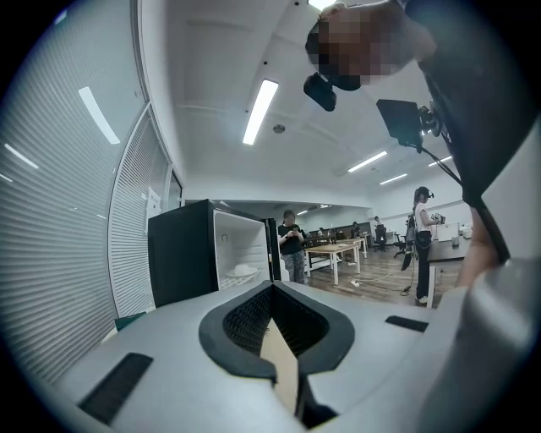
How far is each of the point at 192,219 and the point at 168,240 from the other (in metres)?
0.127

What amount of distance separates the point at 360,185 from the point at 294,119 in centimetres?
459.1

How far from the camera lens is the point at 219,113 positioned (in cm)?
188.5

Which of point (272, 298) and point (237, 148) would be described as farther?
point (237, 148)

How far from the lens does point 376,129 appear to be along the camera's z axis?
7.462 feet

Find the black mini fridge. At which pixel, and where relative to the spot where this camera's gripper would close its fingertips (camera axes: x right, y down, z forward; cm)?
[182, 254], offset (-24.7, 4.1, 19.1)

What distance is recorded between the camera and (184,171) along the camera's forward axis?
240.0cm

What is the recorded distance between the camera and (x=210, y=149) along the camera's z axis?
2721 millimetres

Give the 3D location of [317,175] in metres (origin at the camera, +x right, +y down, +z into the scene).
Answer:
(1.631, -1.564, 4.191)

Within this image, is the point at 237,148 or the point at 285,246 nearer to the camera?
the point at 285,246

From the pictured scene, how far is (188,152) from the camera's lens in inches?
97.25

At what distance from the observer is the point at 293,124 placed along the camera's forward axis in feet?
8.037

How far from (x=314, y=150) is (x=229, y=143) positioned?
2274 mm

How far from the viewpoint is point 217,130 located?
88.56 inches

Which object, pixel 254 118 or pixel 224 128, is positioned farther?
pixel 224 128

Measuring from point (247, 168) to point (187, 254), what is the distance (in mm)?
3379

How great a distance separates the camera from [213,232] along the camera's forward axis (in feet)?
0.979

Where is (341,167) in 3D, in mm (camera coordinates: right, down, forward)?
(2527, -1891, 4016)
